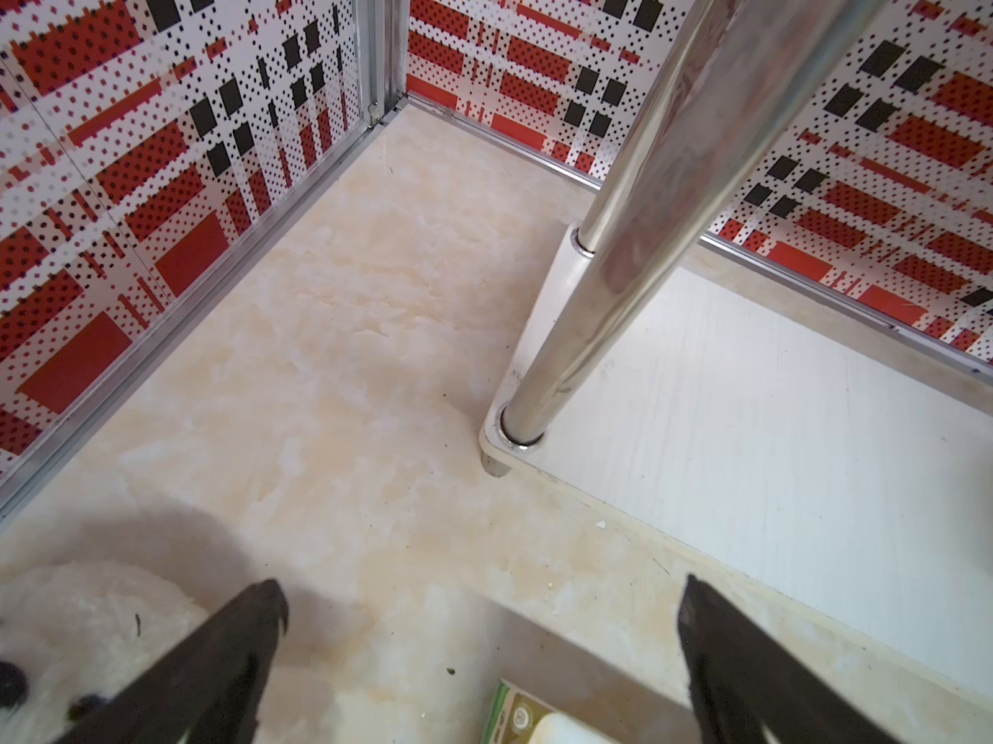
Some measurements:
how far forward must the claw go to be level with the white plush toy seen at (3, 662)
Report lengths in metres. 0.025 m
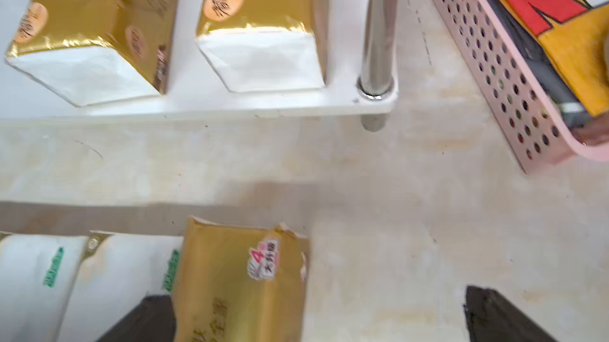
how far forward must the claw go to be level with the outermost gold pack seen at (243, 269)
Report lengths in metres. 0.091 m
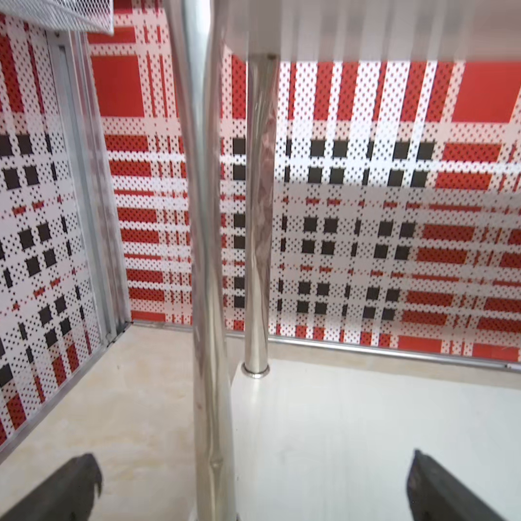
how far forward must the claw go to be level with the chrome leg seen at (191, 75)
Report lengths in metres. 0.067 m
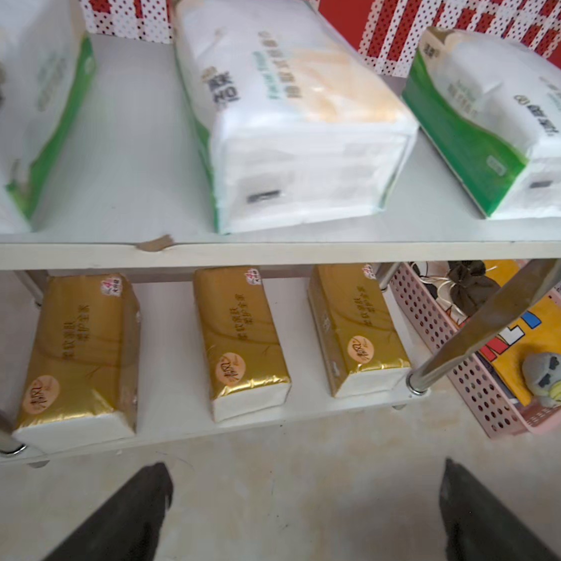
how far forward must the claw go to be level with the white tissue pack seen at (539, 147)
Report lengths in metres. 0.122 m
